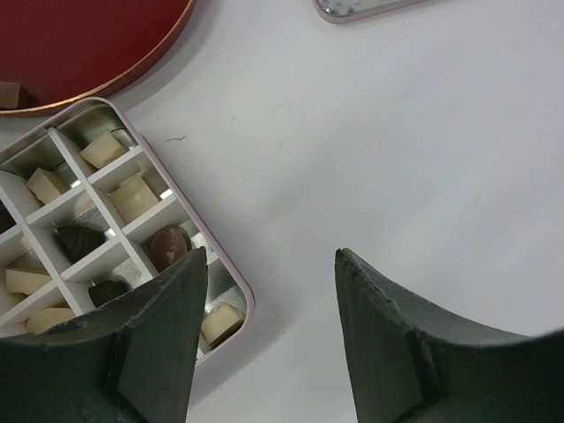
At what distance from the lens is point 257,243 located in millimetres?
290

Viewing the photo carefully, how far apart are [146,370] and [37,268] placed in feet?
0.77

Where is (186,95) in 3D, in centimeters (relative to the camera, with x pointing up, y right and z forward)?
(9.4, -7.8, 30.8)

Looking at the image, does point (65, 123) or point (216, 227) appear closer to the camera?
point (65, 123)

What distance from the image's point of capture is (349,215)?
298 millimetres

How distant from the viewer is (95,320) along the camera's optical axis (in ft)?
0.26

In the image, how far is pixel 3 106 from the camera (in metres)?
0.28

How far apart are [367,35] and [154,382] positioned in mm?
323

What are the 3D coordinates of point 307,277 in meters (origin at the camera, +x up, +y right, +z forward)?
(-0.049, 0.019, 0.287)

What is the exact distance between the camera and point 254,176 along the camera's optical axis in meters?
0.30

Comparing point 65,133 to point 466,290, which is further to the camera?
point 466,290

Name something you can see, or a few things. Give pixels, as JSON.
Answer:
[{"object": "box", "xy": [154, 204]}]

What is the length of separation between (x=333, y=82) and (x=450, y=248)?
16.3 centimetres

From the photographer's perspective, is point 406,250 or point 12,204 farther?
point 406,250

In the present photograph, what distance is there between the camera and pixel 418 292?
0.29 metres

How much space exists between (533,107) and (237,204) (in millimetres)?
262

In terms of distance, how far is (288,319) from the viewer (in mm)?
281

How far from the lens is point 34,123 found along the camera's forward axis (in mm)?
296
